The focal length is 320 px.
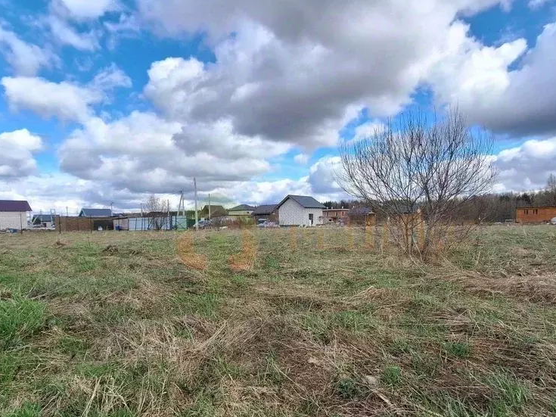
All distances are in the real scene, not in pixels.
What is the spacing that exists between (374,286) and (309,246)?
7969 mm

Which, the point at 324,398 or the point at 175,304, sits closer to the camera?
the point at 324,398

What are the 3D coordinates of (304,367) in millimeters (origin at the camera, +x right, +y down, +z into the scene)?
(246, 1422, 2706)

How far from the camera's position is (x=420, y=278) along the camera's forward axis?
610 cm

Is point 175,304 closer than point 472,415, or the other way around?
point 472,415

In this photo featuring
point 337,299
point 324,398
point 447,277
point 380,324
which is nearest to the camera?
point 324,398

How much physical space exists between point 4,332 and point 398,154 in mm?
8833

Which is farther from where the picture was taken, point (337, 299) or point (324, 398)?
point (337, 299)

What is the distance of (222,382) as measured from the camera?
8.11 feet

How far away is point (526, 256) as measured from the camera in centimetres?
838

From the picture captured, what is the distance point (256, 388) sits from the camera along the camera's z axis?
2333mm

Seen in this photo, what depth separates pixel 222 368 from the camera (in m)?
2.74

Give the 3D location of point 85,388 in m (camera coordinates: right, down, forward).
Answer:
(-1.37, 1.32, 2.37)

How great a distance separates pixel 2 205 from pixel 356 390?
78.9 meters

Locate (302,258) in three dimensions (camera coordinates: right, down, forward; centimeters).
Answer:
(78, 154, 942)

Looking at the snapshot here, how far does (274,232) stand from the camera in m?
24.4

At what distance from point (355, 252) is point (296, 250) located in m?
2.20

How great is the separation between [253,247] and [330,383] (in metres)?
10.6

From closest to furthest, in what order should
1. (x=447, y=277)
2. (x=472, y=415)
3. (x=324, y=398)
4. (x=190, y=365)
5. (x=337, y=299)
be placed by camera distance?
(x=472, y=415) → (x=324, y=398) → (x=190, y=365) → (x=337, y=299) → (x=447, y=277)

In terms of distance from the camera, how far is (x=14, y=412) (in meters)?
2.12

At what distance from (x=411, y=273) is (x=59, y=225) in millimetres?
42023

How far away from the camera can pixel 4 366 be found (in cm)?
287

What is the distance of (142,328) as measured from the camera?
3740 mm
